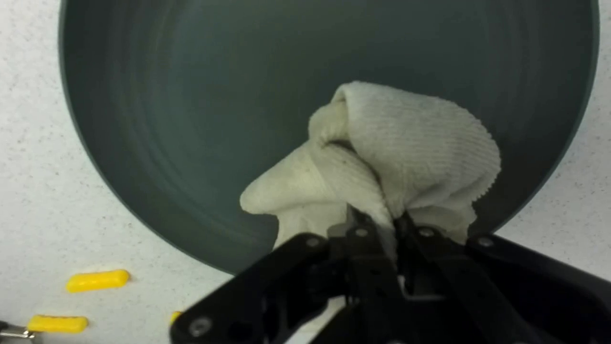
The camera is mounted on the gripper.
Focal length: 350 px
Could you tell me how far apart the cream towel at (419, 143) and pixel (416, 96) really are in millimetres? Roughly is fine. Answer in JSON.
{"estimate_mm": 25}
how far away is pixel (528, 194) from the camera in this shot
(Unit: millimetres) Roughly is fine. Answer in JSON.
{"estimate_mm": 210}
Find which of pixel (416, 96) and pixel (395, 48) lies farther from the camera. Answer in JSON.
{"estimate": "pixel (395, 48)"}
